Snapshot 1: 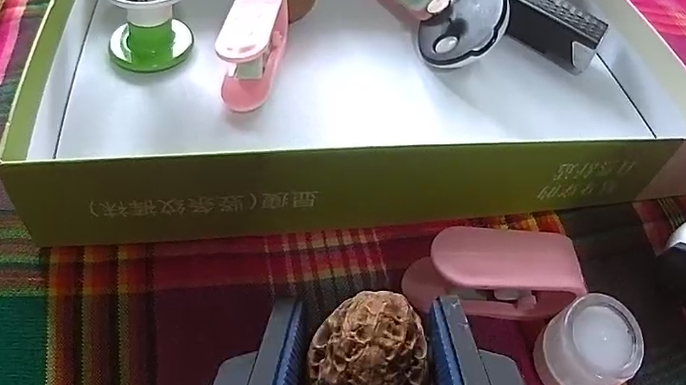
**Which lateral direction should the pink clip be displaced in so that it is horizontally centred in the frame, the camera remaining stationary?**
left

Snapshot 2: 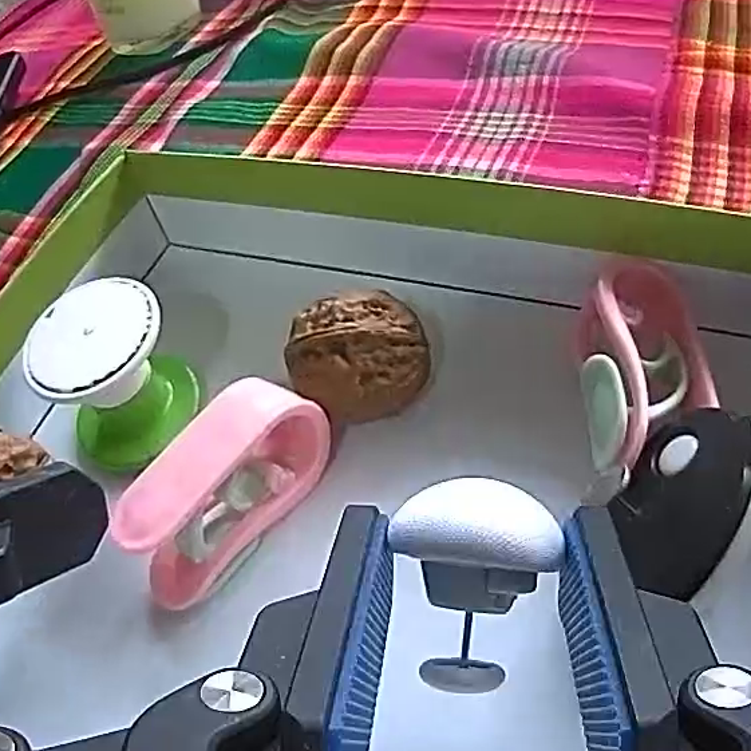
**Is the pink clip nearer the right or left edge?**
left

